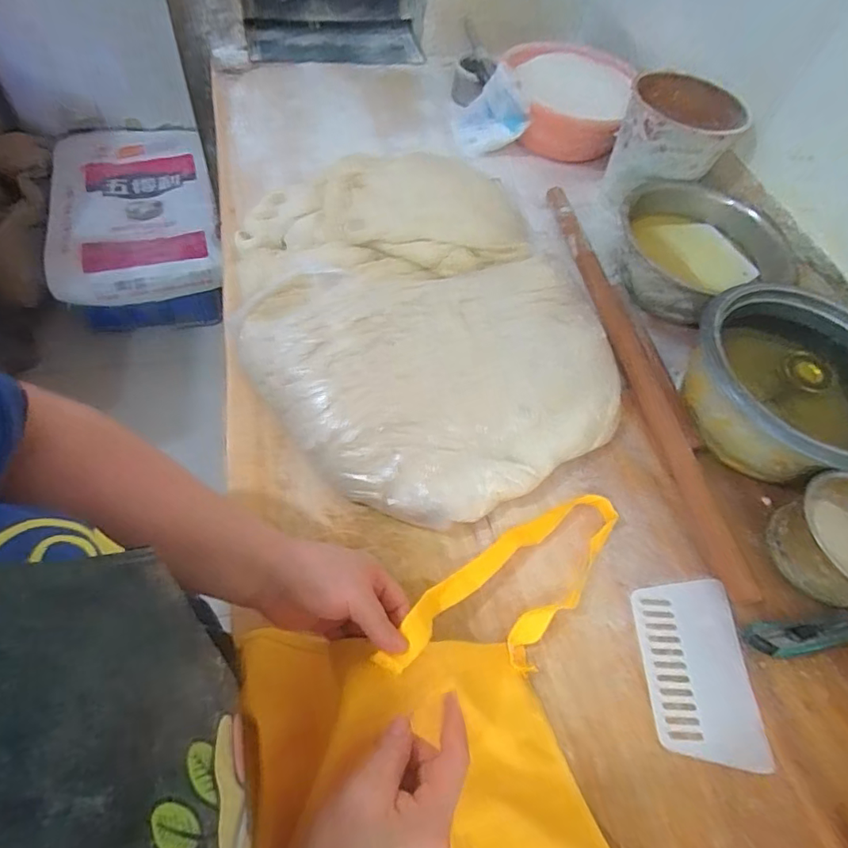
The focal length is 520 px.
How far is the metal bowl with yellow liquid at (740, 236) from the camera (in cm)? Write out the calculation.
Endpoints: (619, 259), (796, 259)
True size ≈ 25.7 cm
Apparent size = 796 − 619 = 177 px
Distance = focal length × true size ÷ apparent size = 520 × 25.7 ÷ 177 = 75.5 cm
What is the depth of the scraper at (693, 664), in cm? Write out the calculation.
Endpoints: (672, 582), (724, 767)
True size ≈ 18.5 cm
Apparent size = √((724 − 672)² + (767 − 582)²) = 192 px
Distance = focal length × true size ÷ apparent size = 520 × 18.5 ÷ 192 = 50.1 cm
